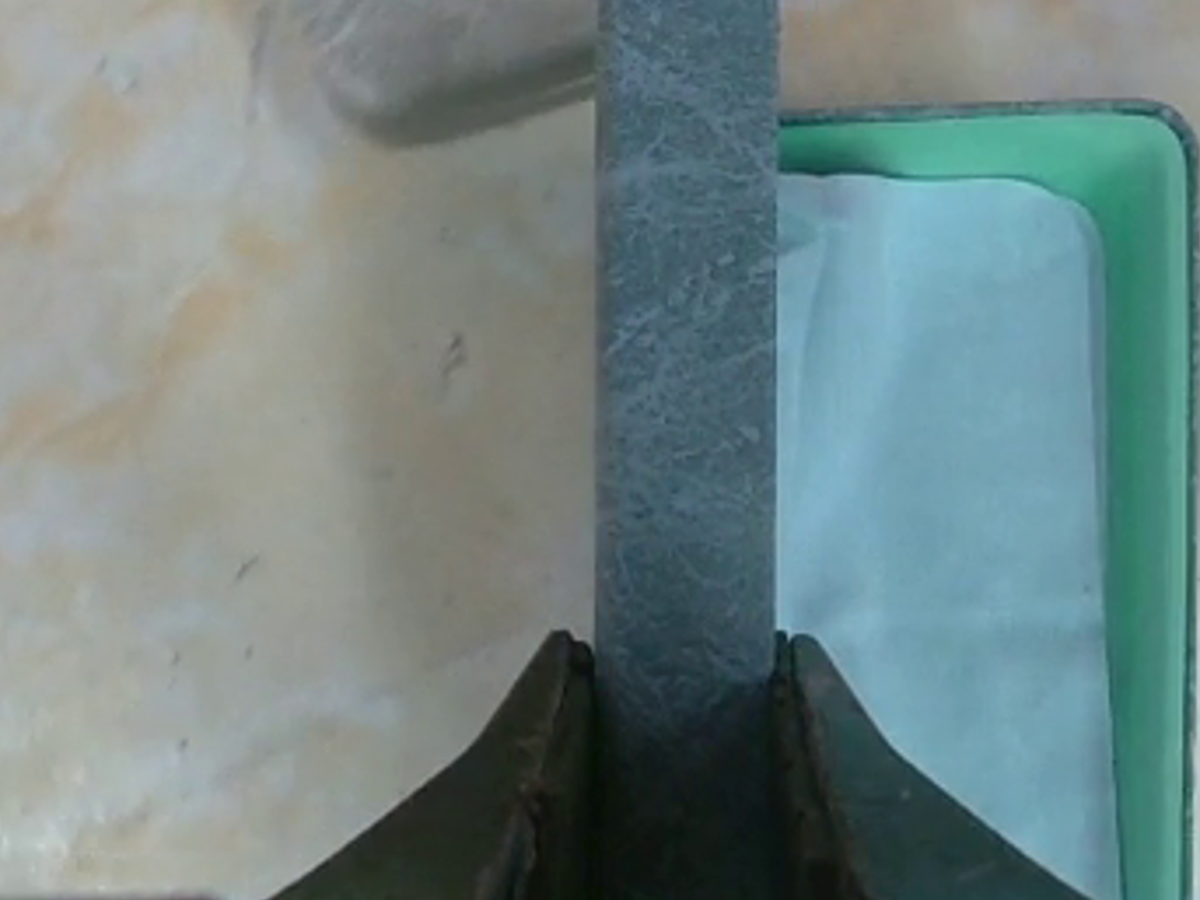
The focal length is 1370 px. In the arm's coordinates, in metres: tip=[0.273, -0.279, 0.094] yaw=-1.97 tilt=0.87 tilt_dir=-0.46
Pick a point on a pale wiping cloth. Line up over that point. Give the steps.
Pale wiping cloth: at (939, 530)
Going straight down, the gripper lands at: (691, 671)
Error right in the image: about 0.040 m
Error up in the image: about 0.014 m
Image right, in the arm's axes = (cos(yaw), sin(yaw)) = (cos(-1.97), sin(-1.97)) = (-0.389, -0.921)
Image up, in the arm's axes = (-sin(yaw), cos(yaw)) = (0.921, -0.389)
Move = error right * image right + error up * image up = 0.040 * (-0.389, -0.921) + 0.014 * (0.921, -0.389) = (-0.003, -0.042) m
Goal = tip + move = (0.273, -0.279) + (-0.003, -0.042) = (0.270, -0.321) m
Length of the move = sqrt((-0.003)^2 + (-0.042)^2) = 0.042 m
Lined up before moving (within 0.02 m)? 0.042 >= 0.02, so no
